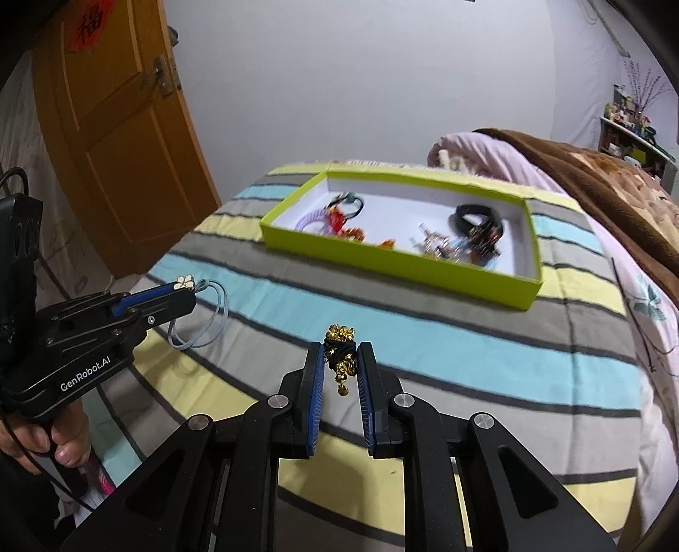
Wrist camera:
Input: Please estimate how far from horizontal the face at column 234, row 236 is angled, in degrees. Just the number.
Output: 0
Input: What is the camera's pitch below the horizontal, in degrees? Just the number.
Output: 43
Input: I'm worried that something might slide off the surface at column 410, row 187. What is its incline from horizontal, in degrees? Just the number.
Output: 72
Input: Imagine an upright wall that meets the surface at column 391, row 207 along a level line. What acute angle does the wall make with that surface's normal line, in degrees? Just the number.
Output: 0
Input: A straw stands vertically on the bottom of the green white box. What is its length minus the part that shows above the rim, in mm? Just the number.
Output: 30
